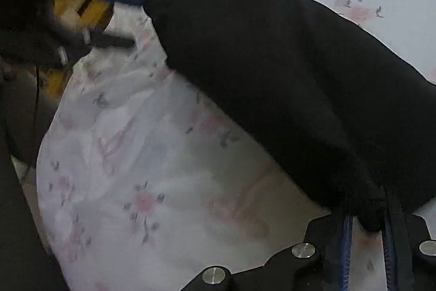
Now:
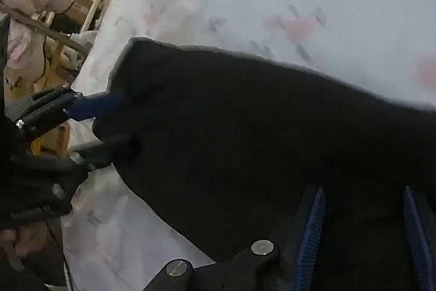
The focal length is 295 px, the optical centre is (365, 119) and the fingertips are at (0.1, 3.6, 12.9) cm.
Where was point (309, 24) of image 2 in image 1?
[369, 14]
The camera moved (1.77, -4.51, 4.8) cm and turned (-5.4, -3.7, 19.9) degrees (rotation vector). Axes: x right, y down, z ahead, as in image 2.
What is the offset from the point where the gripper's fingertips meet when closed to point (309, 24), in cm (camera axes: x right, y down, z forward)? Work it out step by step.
Match in image 1: (369, 14)
Lens distortion: small
With the camera's turn undone = (369, 14) rotated by (5.4, 3.7, -19.9) degrees = (346, -16)
Parallax in y = -16 - 24 = -40 px
Pixels from centre = -16 - 119 = -135 px
Depth = (focal length · move down - pixels from centre · move ahead) / parallax = (295 · (-4.51) - (-135) · 4.8) / (-40) = (-1330.45 - (-648)) / (-40) = -682.45 / (-40) = 17.1 cm
Right of the camera ≈ -3.4 cm
Down from the camera ≈ -5.8 cm
From the fingertips = (right, down, depth) - fingertips = (-3.4, -5.8, 17.1) - (0.1, 3.6, 12.9) = (-3.5, -9.4, 4.2) cm
If I closed now, would that point be between the fingertips? no
